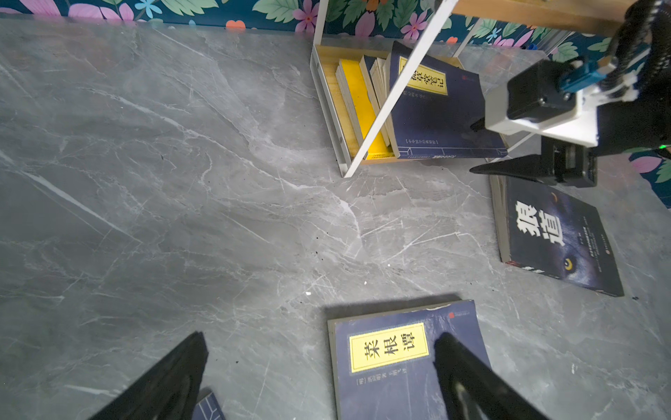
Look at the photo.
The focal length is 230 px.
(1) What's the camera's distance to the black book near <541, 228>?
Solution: roughly 36.6 cm
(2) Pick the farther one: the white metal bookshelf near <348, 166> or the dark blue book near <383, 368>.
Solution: the white metal bookshelf
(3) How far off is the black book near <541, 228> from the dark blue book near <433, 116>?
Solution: roughly 25.4 cm
